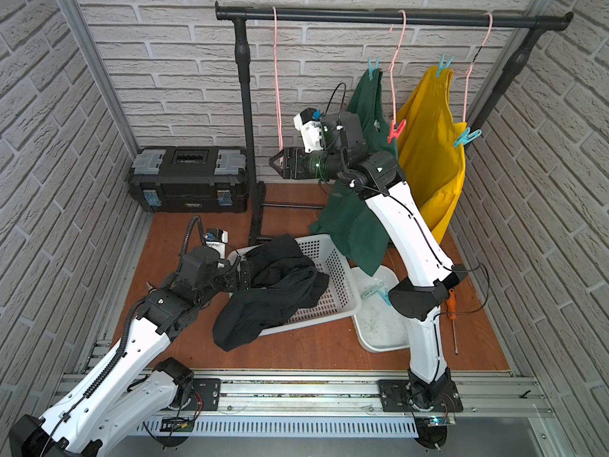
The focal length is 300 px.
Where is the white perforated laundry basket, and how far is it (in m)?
(339, 297), 0.903 m
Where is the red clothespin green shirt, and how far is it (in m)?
(396, 133), 0.570 m
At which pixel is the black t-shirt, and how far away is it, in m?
(282, 281), 0.777 m
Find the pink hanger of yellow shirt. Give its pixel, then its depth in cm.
(467, 74), 61.3 cm
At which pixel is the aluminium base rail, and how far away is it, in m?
(293, 394), 0.770 m
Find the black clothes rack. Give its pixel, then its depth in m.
(517, 67), 0.609 m
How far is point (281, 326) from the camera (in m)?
0.771
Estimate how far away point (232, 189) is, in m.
1.017
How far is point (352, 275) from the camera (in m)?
0.866
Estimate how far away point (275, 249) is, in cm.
92.0
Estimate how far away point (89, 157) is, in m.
0.871
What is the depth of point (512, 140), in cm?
85.2
